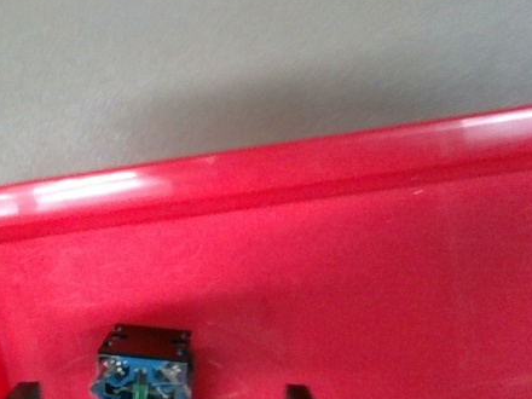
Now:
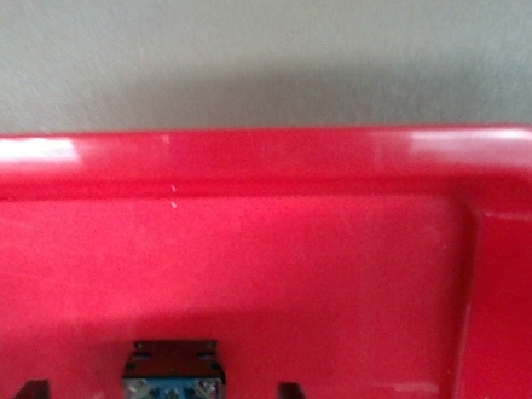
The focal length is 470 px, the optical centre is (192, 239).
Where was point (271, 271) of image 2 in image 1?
[516, 246]
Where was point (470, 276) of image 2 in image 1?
out of view
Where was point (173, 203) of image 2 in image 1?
[417, 191]
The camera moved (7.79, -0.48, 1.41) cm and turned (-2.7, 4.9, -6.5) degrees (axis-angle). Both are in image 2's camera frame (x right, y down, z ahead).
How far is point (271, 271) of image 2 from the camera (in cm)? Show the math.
Same point in image 1: (516, 246)
Lens distortion: small
Corrected for the turn = (516, 246) rotated by (2.7, -4.9, 6.5) degrees = (458, 257)
Disparity in x = 458 - 271 = 187 px
Pixels from centre = 458 - 192 = 266 px
Depth = (focal length * move right - pixels from centre * move ahead) / disparity = (470 * 7.79 - 266 * 1.41) / 187 = (3661.3 - 375.06) / 187 = 3286.24 / 187 = 17.6 cm
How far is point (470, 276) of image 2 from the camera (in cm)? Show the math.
Same point in image 1: out of view, so can't triangulate
Estimated depth ≈ 17.0 cm
